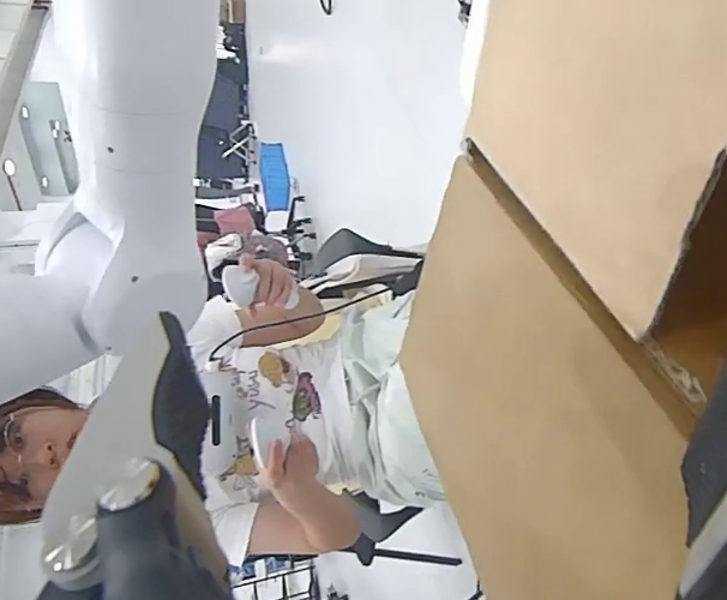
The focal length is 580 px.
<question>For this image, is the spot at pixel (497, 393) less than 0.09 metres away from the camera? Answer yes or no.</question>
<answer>no</answer>
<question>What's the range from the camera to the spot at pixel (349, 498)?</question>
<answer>roughly 1.020 metres</answer>
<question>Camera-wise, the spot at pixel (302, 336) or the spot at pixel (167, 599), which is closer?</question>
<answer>the spot at pixel (167, 599)</answer>
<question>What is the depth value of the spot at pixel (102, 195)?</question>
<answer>roughly 0.427 metres</answer>
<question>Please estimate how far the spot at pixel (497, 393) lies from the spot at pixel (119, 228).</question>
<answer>roughly 0.330 metres</answer>
